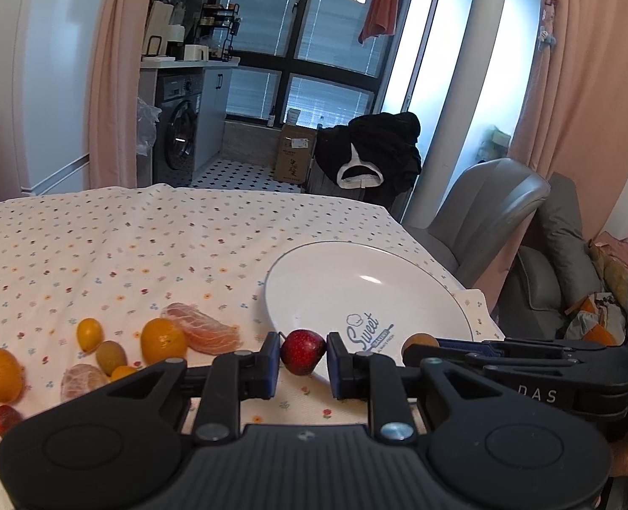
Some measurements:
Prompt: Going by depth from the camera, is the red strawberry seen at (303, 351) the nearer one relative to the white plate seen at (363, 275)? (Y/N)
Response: Y

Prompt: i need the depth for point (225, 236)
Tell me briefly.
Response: Looks like 0.382 m.

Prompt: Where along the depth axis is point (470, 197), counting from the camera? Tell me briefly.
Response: Roughly 1.120 m from the viewpoint.

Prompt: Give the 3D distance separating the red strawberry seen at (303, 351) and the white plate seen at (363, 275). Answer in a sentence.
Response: They're about 0.230 m apart.

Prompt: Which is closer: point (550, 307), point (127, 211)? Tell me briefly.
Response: Looks like point (127, 211).

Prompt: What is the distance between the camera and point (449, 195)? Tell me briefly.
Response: 1.205 m.

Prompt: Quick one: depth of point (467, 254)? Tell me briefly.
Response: Somewhere near 1.039 m.

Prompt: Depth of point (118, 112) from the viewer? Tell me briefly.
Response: Looks like 0.908 m.

